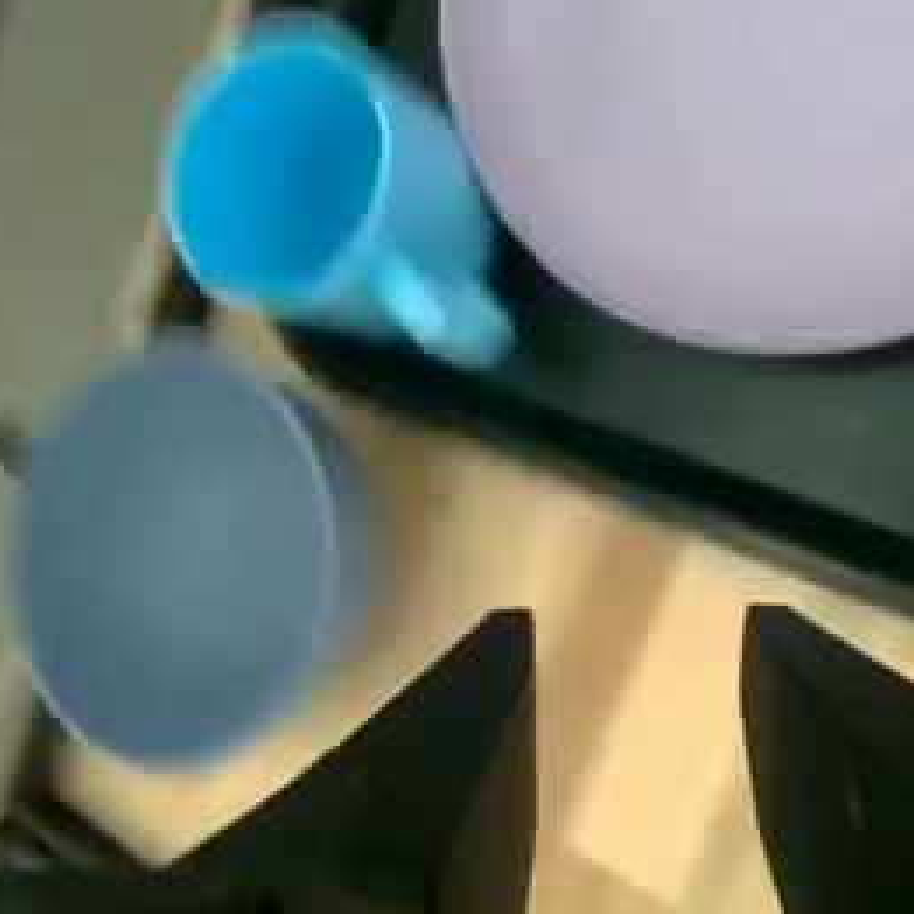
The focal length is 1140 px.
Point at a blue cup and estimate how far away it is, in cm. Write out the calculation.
Position in the image: (320, 190)
Edge pixels: (172, 136), (488, 215)
Apparent size = √((488 − 172)² + (215 − 136)²) = 326 px
True size ≈ 10.6 cm
Distance from the camera = focal length × true size / apparent size = 1140 × 10.6 / 326 = 37.1 cm
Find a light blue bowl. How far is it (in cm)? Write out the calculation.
Position in the image: (190, 562)
Edge pixels: (49, 427), (309, 687)
Apparent size = √((309 − 49)² + (687 − 427)²) = 368 px
True size ≈ 13.7 cm
Distance from the camera = focal length × true size / apparent size = 1140 × 13.7 / 368 = 42.4 cm
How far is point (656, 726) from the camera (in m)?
0.386
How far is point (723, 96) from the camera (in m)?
0.378
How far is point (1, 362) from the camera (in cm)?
52.1
